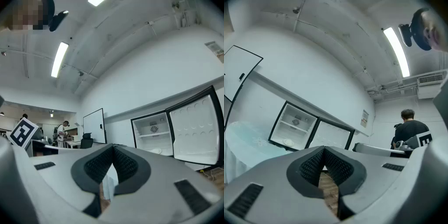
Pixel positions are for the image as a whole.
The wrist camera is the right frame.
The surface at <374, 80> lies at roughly 2.04 metres from the camera.
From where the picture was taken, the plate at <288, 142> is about 0.57 metres away.
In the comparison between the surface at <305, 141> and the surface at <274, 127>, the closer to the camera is the surface at <274, 127>.
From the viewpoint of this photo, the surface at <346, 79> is 1.85 metres away.
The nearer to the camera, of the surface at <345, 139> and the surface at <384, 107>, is the surface at <345, 139>.
